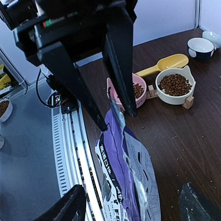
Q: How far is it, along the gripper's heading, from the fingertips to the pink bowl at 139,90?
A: Approx. 16.7 inches
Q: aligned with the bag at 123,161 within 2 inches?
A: Yes
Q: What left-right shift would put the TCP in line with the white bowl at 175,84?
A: 5.7 inches right
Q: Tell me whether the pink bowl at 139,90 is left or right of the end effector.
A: Right
